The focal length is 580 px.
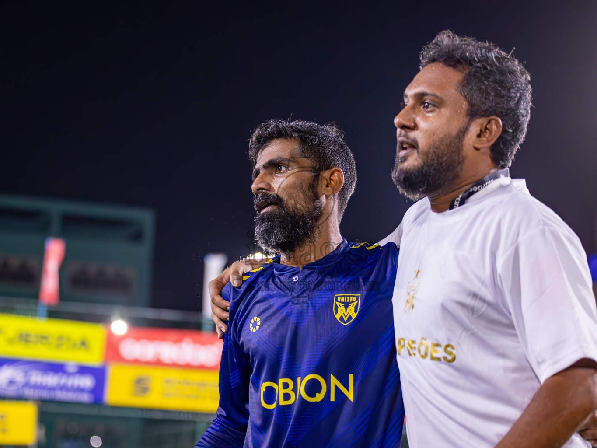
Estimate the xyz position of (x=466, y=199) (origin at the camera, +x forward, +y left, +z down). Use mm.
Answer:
(1972, -575, -83)

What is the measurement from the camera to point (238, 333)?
2721 millimetres

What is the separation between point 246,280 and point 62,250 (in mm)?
21504

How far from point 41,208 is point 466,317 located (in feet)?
92.0

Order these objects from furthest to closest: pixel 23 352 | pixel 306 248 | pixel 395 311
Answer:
pixel 23 352 → pixel 306 248 → pixel 395 311

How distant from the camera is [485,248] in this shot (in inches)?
67.3

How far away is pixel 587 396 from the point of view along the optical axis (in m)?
1.46

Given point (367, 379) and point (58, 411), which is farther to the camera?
point (58, 411)

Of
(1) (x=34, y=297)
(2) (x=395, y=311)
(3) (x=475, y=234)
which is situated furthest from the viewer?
(1) (x=34, y=297)

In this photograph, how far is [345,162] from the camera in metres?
3.14

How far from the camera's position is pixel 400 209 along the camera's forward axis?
9.61 feet

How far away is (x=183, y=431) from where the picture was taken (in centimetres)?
1506

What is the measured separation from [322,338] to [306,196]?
74cm

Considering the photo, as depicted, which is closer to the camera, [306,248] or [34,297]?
[306,248]

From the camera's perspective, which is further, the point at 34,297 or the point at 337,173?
the point at 34,297

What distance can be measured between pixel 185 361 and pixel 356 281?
37.5 ft

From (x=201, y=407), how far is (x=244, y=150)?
424 inches

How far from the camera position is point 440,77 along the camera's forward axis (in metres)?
2.11

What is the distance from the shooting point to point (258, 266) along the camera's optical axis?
114 inches

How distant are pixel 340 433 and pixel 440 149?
1174mm

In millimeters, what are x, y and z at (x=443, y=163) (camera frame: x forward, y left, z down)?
(2033, -510, -212)

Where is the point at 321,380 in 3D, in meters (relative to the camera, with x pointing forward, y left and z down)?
(2.37, -0.09, 0.64)

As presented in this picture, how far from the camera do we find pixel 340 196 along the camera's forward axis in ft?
10.1
